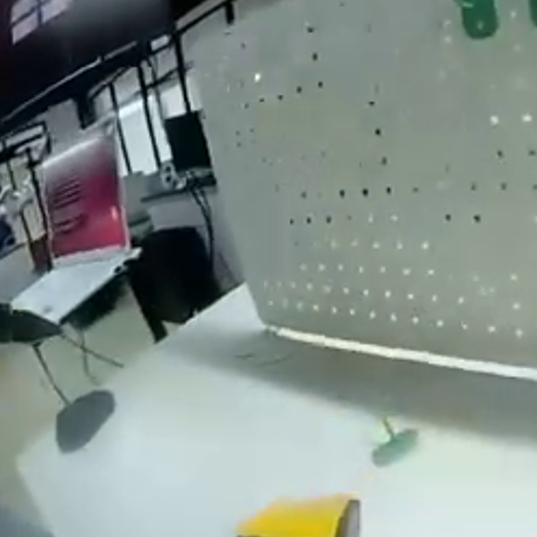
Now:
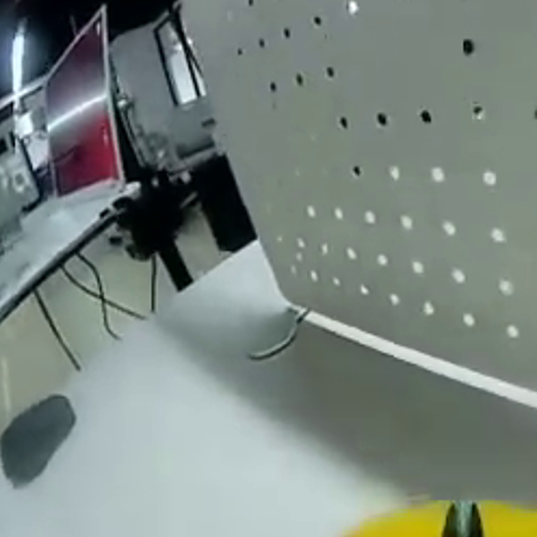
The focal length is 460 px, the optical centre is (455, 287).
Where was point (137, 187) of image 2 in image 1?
[138, 252]
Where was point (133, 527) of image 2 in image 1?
[182, 448]
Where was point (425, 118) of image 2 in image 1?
[350, 217]
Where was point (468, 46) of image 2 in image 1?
[367, 188]
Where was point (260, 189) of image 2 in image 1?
[256, 252]
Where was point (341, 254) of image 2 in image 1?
[306, 287]
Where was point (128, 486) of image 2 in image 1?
[174, 430]
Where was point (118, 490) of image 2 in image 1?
[166, 434]
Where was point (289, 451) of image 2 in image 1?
[280, 395]
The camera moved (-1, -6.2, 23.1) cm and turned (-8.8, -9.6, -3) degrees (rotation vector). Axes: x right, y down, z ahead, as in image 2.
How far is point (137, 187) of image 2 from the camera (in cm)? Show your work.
Same point in image 1: (138, 252)
Lens distortion: too large to triangulate
Depth by eye ~ 47.5 cm
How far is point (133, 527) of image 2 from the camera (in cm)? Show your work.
Same point in image 1: (182, 448)
Lens distortion: too large to triangulate
Depth by eye ~ 19.8 cm
